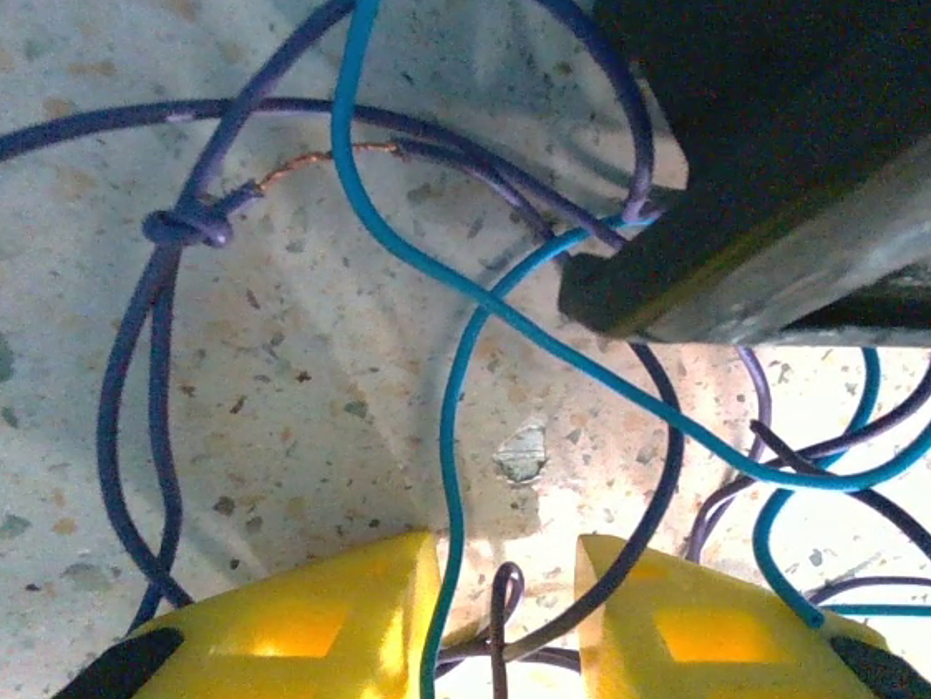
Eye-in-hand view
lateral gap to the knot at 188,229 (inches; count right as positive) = -1.2
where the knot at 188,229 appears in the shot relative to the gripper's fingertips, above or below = above
